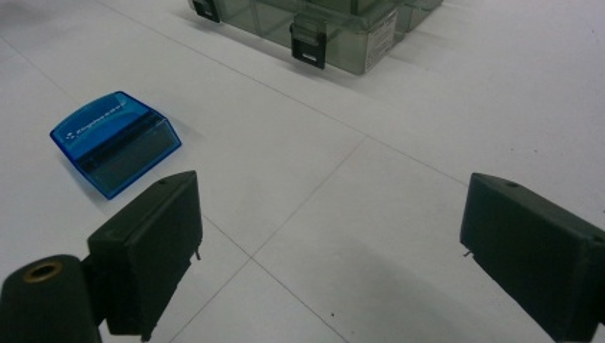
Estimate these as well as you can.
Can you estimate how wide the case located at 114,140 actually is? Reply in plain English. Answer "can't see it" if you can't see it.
About 4.9 centimetres across.
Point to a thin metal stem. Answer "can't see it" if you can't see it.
can't see it
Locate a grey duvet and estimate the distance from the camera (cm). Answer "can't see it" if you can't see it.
can't see it
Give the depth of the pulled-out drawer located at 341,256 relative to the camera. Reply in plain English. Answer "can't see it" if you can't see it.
can't see it
